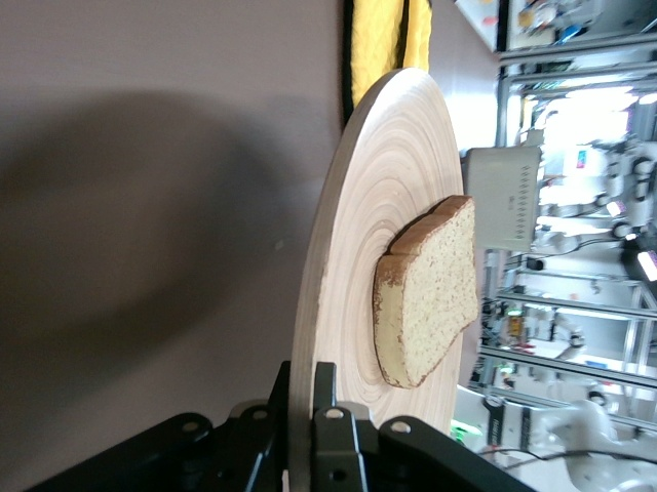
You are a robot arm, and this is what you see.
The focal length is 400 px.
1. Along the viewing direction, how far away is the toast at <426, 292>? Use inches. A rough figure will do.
11 in
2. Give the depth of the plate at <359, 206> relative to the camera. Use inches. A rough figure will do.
8 in
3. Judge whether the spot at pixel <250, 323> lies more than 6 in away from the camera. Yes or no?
Yes
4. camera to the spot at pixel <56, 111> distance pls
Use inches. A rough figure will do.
6 in
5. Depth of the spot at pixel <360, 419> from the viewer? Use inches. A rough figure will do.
5 in
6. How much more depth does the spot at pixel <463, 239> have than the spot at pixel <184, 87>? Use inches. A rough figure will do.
4 in
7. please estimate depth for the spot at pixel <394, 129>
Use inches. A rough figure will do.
8 in
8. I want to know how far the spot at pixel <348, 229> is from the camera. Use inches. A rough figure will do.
8 in
